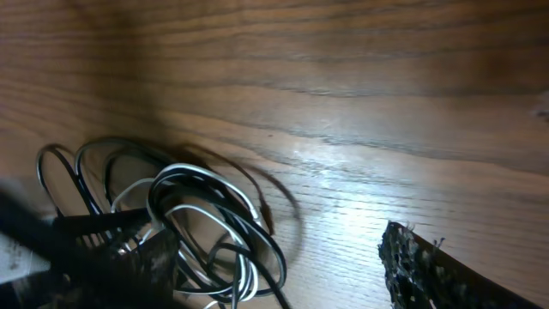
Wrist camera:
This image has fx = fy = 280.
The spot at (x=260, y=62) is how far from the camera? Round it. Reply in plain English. The spot at (x=260, y=62) appears at a camera distance of 15 centimetres.
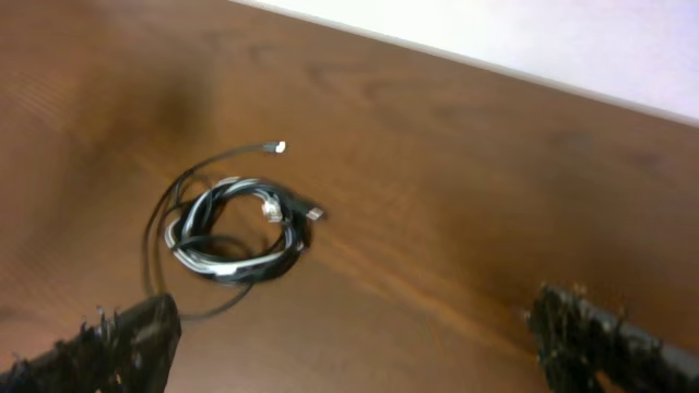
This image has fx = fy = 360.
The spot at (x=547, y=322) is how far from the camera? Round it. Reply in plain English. The spot at (x=547, y=322) appears at a camera distance of 9 centimetres.
